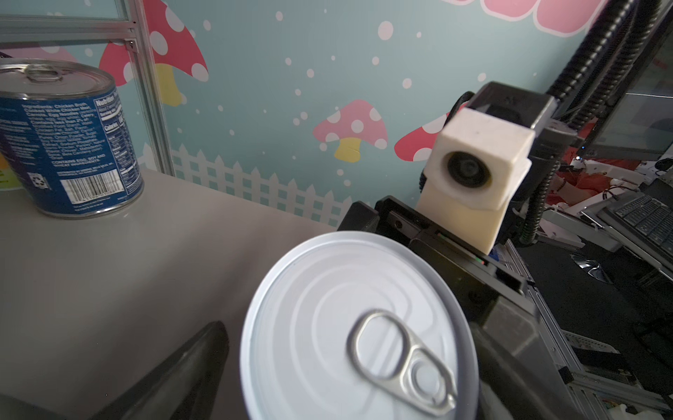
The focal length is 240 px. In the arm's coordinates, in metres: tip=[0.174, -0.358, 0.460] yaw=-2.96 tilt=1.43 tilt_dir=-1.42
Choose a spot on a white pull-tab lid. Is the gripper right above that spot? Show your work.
White pull-tab lid: pixel (347, 274)
Where the gripper would land: (338, 338)
Offset right in the image ≈ 0.000 m
Offset up in the image ≈ 0.014 m
Image right, in the arm's axes = (cos(yaw), sin(yaw)) = (cos(-2.96), sin(-2.96)) = (-0.984, -0.181)
Image up, in the arm's axes = (-sin(yaw), cos(yaw)) = (0.181, -0.984)
Move = offset right · image right + offset up · image up = 0.000 · (-0.984, -0.181) + 0.014 · (0.181, -0.984) = (0.003, -0.014) m
New position = tip + move = (0.174, -0.358) + (0.003, -0.014) = (0.177, -0.372) m
Length of the move = √(0.003² + (-0.014)²) = 0.014 m
Lined up (within 0.02 m)? 0.014 < 0.02, so yes
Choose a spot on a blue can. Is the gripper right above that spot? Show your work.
Blue can: pixel (66, 147)
Where the gripper would land: (338, 338)
Offset right in the image ≈ -0.222 m
Offset up in the image ≈ 0.136 m
Image right, in the arm's axes = (cos(yaw), sin(yaw)) = (cos(-2.96), sin(-2.96)) = (-0.984, -0.181)
Image up, in the arm's axes = (-sin(yaw), cos(yaw)) = (0.181, -0.984)
Move = offset right · image right + offset up · image up = -0.222 · (-0.984, -0.181) + 0.136 · (0.181, -0.984) = (0.243, -0.094) m
New position = tip + move = (0.174, -0.358) + (0.243, -0.094) = (0.417, -0.452) m
Length of the move = √(0.243² + (-0.094)²) = 0.261 m
Lined up (within 0.02 m)? 0.261 ≥ 0.02, so no
